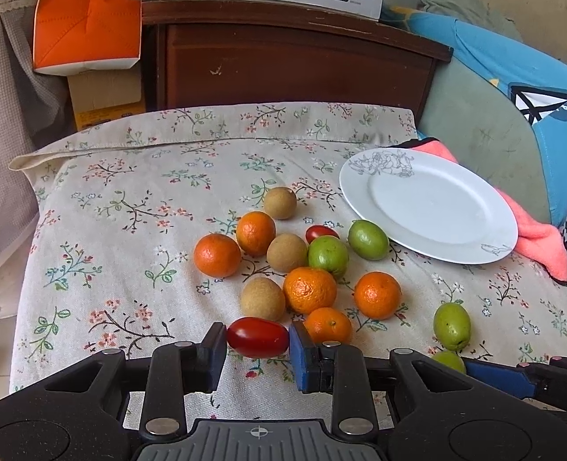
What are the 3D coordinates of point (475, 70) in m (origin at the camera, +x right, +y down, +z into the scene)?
(0.318, -0.265, 0.430)

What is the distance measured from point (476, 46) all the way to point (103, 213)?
0.58m

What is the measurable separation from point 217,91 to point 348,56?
0.650 feet

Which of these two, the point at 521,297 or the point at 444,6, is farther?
the point at 444,6

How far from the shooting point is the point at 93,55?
36.9 centimetres

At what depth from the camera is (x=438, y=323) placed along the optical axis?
198 mm

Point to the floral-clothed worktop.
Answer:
[105, 219]

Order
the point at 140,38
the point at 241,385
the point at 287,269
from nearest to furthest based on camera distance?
1. the point at 241,385
2. the point at 287,269
3. the point at 140,38

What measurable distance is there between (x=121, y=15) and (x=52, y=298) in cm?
41.2

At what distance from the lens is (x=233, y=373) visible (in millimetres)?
168

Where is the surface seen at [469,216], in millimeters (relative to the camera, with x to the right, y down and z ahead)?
(201, -17, 316)

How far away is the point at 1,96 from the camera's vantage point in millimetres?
306

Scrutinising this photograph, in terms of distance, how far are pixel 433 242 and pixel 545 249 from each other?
16.8 cm

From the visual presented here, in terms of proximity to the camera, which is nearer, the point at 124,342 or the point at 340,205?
the point at 124,342

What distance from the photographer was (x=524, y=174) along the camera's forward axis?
0.39m

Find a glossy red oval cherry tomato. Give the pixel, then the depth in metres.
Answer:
[258,336], 0.141 metres

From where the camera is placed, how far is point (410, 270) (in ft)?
0.82

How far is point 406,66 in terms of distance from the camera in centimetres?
47.5

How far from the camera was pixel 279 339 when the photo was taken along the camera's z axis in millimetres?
142
